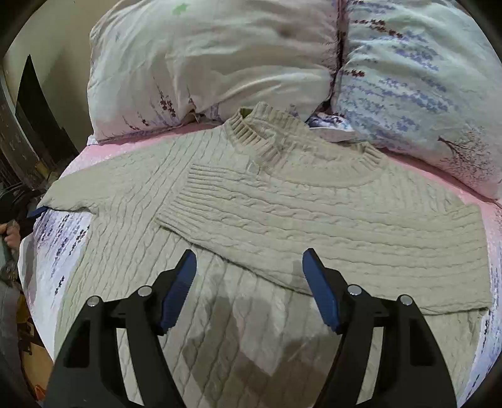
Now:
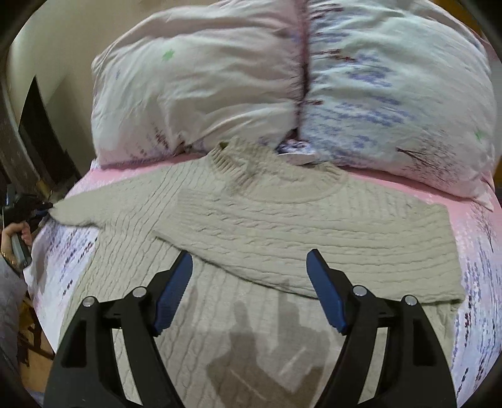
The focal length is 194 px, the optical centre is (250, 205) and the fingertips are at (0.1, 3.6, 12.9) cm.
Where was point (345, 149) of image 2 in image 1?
[387, 129]
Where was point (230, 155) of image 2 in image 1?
[254, 125]
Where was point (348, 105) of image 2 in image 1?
[392, 82]
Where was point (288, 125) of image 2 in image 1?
[322, 95]
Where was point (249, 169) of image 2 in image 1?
[277, 142]
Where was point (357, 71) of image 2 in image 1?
[404, 48]
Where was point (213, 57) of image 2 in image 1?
[237, 10]
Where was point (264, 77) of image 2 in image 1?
[298, 38]
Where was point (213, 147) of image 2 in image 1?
[231, 115]
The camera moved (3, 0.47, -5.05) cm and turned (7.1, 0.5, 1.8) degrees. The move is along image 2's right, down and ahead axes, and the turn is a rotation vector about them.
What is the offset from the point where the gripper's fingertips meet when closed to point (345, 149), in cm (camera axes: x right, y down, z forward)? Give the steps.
In image 1: (387, 129)
Lens distortion: too large to triangulate
Estimated depth ≈ 24.4 cm
Right of the camera ≈ 13.6 cm
Down from the camera ≈ -8.0 cm
Offset = (right, down, depth) − fingertips = (13.6, -8.0, 24.4) − (0.1, 3.6, 12.9) = (13.5, -11.6, 11.5) cm
Between the fingers? no
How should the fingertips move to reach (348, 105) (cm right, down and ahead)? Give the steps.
In image 1: (392, 82)
Lens distortion: too large to triangulate
Estimated depth ≈ 21.5 cm
Right of the camera ≈ 13.4 cm
Down from the camera ≈ -13.7 cm
Offset = (right, down, depth) − fingertips = (13.4, -13.7, 21.5) − (0.1, 3.6, 12.9) = (13.3, -17.3, 8.6) cm
Between the fingers? no
